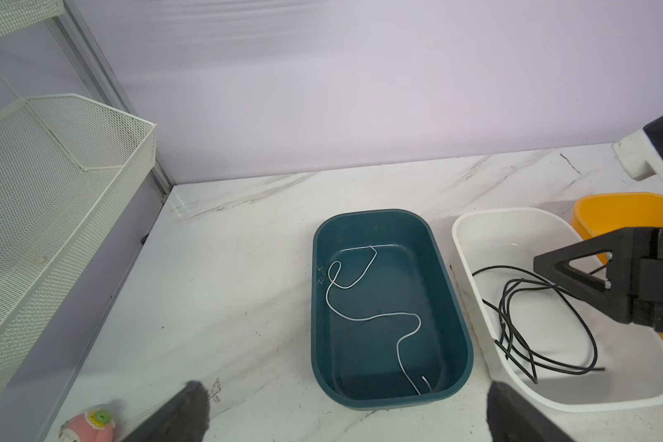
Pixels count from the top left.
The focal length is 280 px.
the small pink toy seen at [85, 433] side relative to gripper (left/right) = left
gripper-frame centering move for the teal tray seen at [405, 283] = 8 centimeters to the right; 14 centimeters down
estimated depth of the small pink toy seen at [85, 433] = 27 centimeters
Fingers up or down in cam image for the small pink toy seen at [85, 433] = down
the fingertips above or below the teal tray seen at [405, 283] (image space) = below
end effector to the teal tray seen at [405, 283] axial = 27 centimeters
